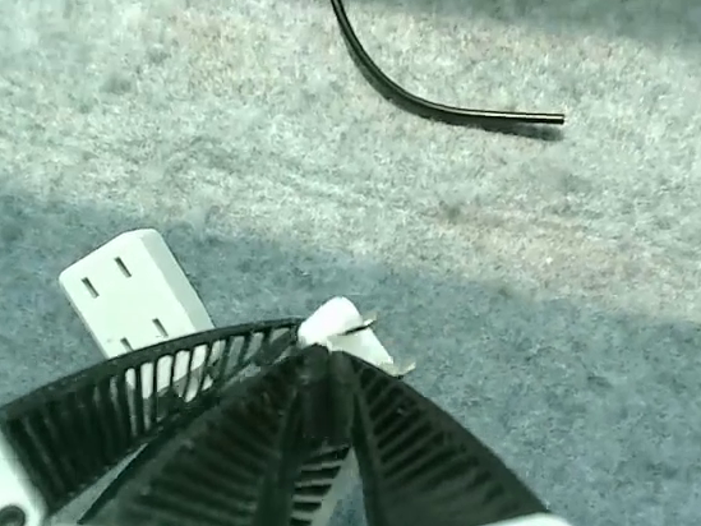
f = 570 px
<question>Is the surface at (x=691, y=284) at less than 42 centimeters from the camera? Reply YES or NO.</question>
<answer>YES</answer>
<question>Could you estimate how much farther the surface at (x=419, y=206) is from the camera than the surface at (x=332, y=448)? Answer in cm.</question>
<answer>7.5 centimeters</answer>
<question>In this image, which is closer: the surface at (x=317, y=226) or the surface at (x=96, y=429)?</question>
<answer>The surface at (x=96, y=429)</answer>
